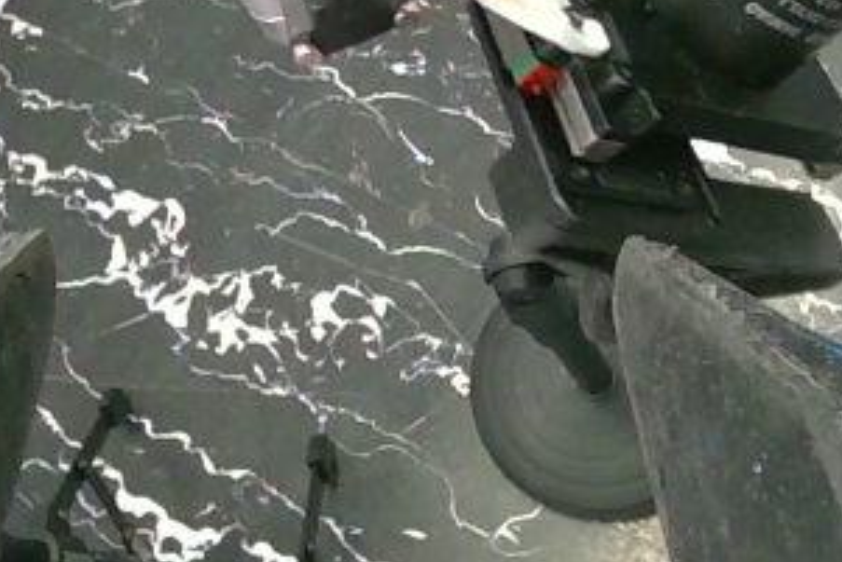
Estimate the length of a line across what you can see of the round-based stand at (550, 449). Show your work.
Actual span ~ 4.9 cm
Edges: (526, 490), (585, 392)
Span in pixels = sqrt((585 - 526)**2 + (490 - 392)**2) = 114 px
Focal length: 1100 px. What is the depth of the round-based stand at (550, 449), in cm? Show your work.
Depth = focal length * actual span / span in pixels = 1100 * 4.9 / 114 = 47.3 cm
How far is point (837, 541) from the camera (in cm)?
8.5
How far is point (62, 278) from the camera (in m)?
0.61
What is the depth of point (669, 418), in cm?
12.6
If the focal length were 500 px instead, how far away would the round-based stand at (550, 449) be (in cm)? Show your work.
Depth = focal length * actual span / span in pixels = 500 * 4.9 / 114 = 21.5 cm
